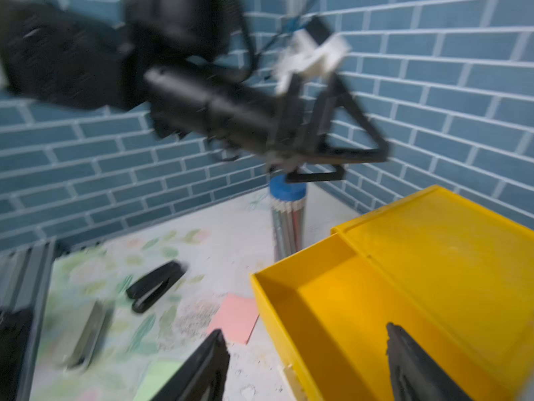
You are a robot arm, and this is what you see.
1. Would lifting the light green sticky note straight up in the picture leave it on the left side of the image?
Yes.
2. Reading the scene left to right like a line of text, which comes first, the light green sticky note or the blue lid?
The light green sticky note.
